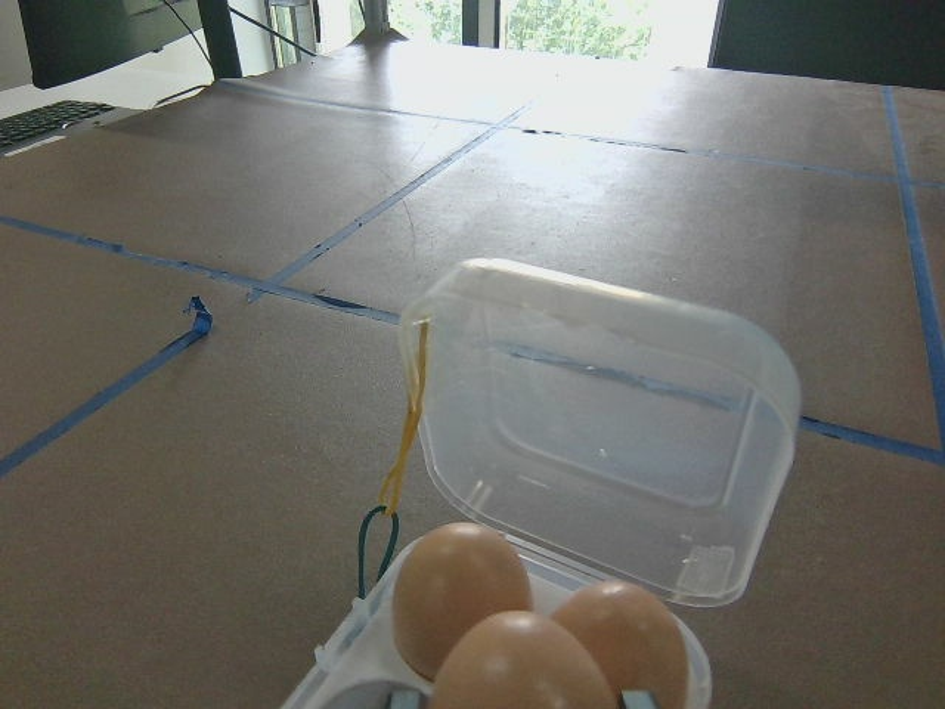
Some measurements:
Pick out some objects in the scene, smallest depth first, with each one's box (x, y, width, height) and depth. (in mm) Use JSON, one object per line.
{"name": "clear plastic egg container", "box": [284, 545, 428, 164], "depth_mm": 195}
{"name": "black computer monitor", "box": [19, 0, 182, 89], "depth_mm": 765}

